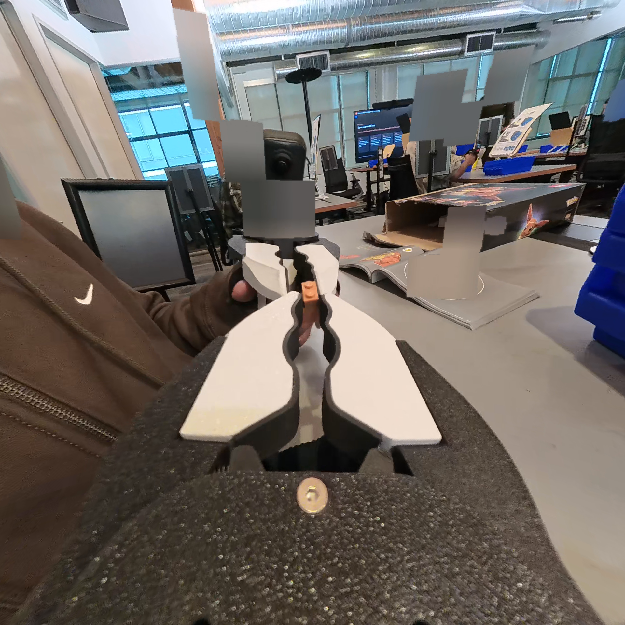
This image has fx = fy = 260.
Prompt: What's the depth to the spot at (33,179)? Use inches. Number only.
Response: 76.5

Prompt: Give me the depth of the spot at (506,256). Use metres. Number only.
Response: 0.449

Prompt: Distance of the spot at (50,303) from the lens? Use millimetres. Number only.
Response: 182

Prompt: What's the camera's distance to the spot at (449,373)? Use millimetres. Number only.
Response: 239

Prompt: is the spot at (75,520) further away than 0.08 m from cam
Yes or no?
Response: Yes

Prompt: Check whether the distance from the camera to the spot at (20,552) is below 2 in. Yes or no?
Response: No

